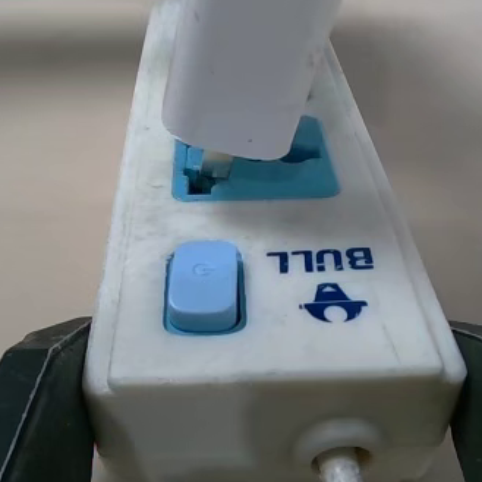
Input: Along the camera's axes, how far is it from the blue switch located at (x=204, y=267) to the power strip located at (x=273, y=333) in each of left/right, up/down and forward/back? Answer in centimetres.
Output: right by 1.0cm; down by 1.0cm; back by 0.5cm
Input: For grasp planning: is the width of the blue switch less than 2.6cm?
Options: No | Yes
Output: Yes
